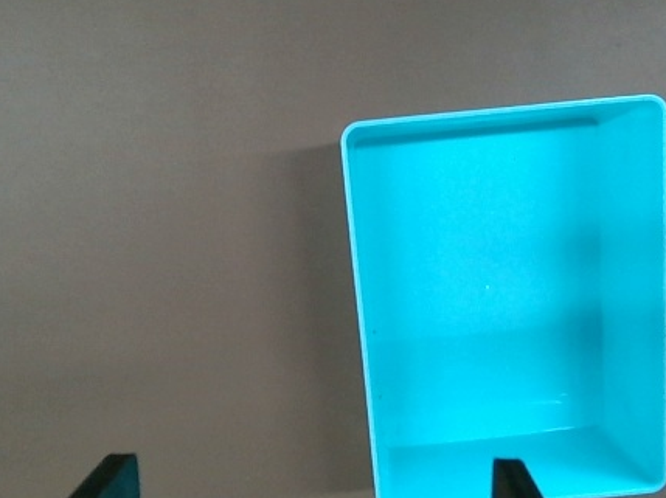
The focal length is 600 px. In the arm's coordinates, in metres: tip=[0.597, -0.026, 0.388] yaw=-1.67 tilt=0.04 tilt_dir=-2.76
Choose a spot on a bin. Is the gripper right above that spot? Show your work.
Bin: pixel (496, 283)
Spot straight below the gripper: (337, 256)
Gap right in the picture ≈ 0.145 m
Gap up in the picture ≈ -0.027 m
Picture right, in the arm's axes = (cos(yaw), sin(yaw)) = (cos(-1.67), sin(-1.67)) = (-0.099, -0.995)
Picture up, in the arm's axes = (-sin(yaw), cos(yaw)) = (0.995, -0.099)
Move = gap right * picture right + gap up * picture up = 0.145 * (-0.099, -0.995) + (-0.027) * (0.995, -0.099) = (-0.041, -0.142) m
Target = tip + move = (0.597, -0.026) + (-0.041, -0.142) = (0.556, -0.168) m
Length of the move = sqrt((-0.041)^2 + (-0.142)^2) = 0.148 m
Lined up (within 0.02 m)? 0.148 >= 0.02, so no
